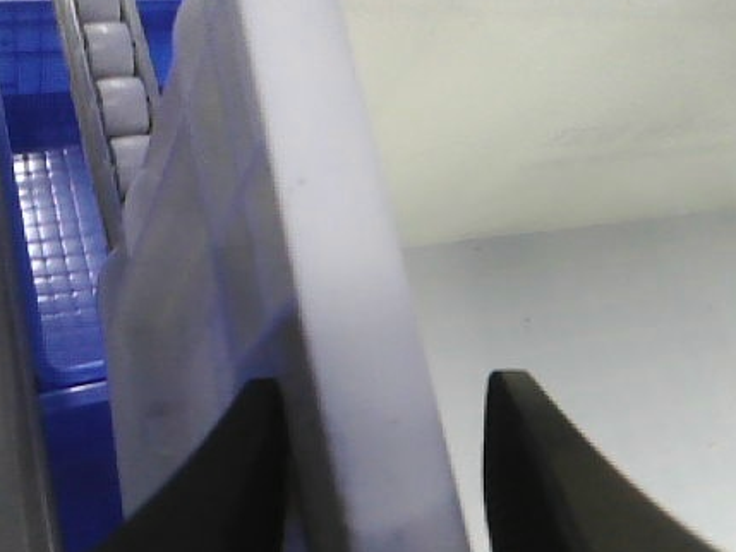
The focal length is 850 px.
Question: Order the point at (508, 366) and the point at (246, 100) by distance to the camera: which is closest?
Answer: point at (246, 100)

Question: What's the depth of the point at (180, 535) in this frame in centimeters? Digits only.
Answer: 8.1

Question: Looking at this photo, is the point at (464, 441) or the point at (295, 302) farther from where the picture was taken?
Answer: point at (464, 441)

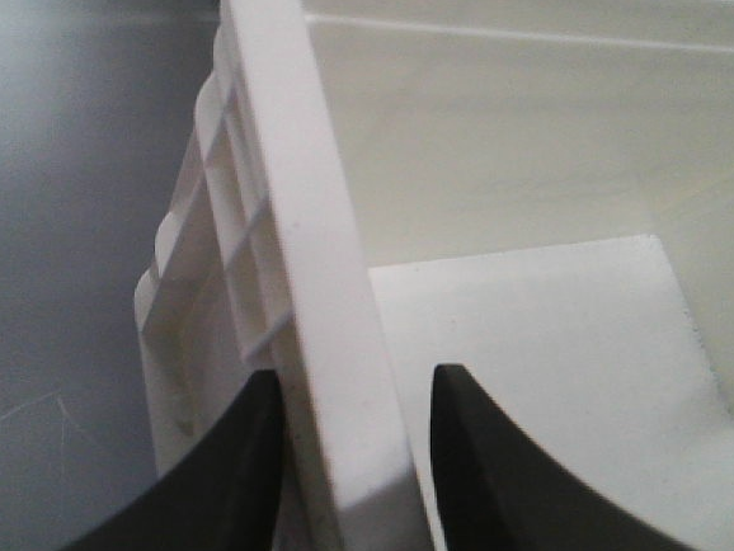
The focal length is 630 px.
Question: Order the point at (700, 239) and the point at (217, 533) by distance to the camera: which is closest?
Answer: point at (217, 533)

Question: What's the depth of the point at (589, 314) in this frame in centimeters? Digits only.
Answer: 40.9

Question: Looking at this photo, is the point at (587, 231) or the point at (362, 399) farther from where the picture was taken?
Answer: point at (587, 231)

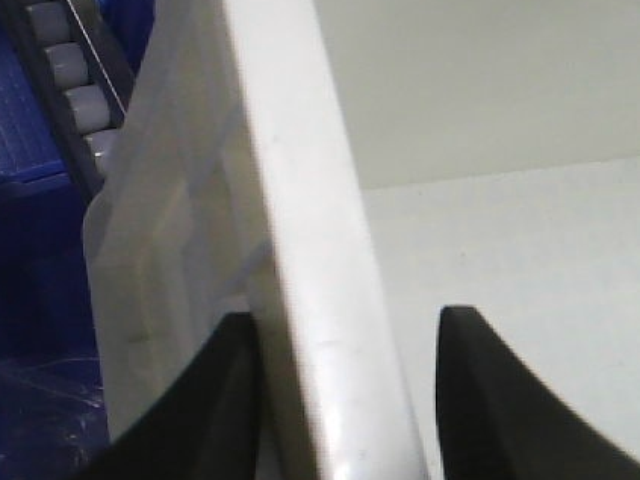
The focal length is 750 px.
Question: Order the point at (217, 137) and the point at (347, 329) by distance to the camera: which is closest?
Answer: point at (347, 329)

Question: What's the depth of the point at (577, 96) in this frame in centimeters? Digits only.
Answer: 31.4

Question: Looking at this photo, is the point at (117, 188) or the point at (554, 385) farther from where the picture was taken?
Answer: point at (554, 385)

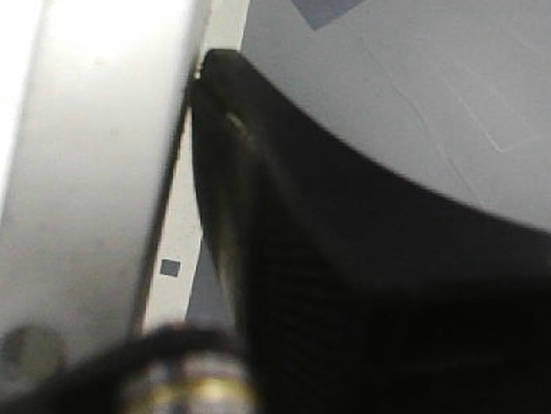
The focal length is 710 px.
Question: Order the point at (40, 374) and the point at (202, 72) by distance to the camera: which is closest?
Answer: point at (40, 374)

Question: What's the depth of the point at (246, 78) in this frame in centimeters? Digits only.
Answer: 10.8

